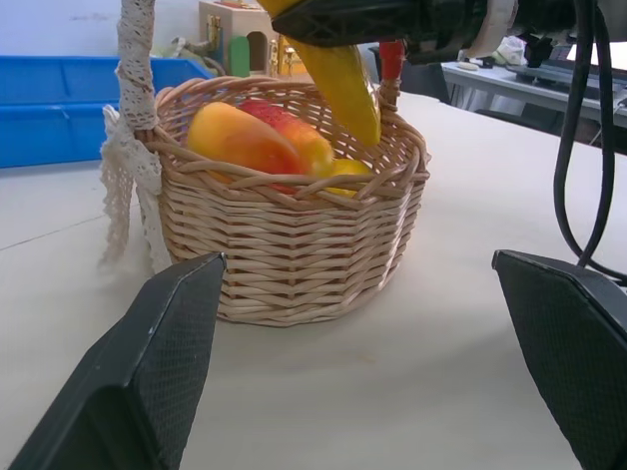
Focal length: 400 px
From the camera, how far is the mangoes at x=246, y=141?
(A) 9 inches
(B) 4 inches
(A) 9 inches
For the point at x=572, y=445 and the basket at x=296, y=265, whose distance to the camera is larger?
(A) the basket at x=296, y=265
(B) the point at x=572, y=445
(A) the basket at x=296, y=265
How much distance separates the camera from the point at x=135, y=78?
(A) 65 inches
(B) 7 inches
(C) 14 inches
(D) 30 inches
(B) 7 inches
Estimate how far from the lens the point at x=233, y=96 is.
(A) 13 inches
(B) 7 inches
(A) 13 inches
I want to know how far the point at x=230, y=117 is from the camera.
(A) 10 inches
(B) 17 inches
(C) 3 inches
(D) 5 inches
(A) 10 inches
